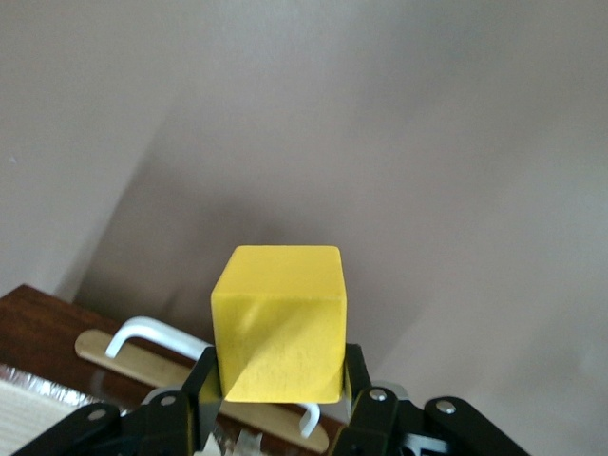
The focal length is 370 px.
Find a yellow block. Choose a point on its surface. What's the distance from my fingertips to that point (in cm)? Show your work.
Where the fingertips would meet: at (282, 363), depth ≈ 16.4 cm
Yellow block: at (278, 322), depth ≈ 13.0 cm
Ahead = object depth − fingertip depth = 13.0 − 16.4 = -3.4 cm
Right of the fingertips ≈ 0.1 cm
Down from the fingertips ≈ -2.7 cm
Straight-line distance = √(ahead² + right² + down²) = √((-3.4)² + 0.1² + (-2.7)²) = 4.3 cm
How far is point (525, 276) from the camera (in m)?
0.435
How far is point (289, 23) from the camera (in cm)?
33.0
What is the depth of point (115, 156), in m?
0.351
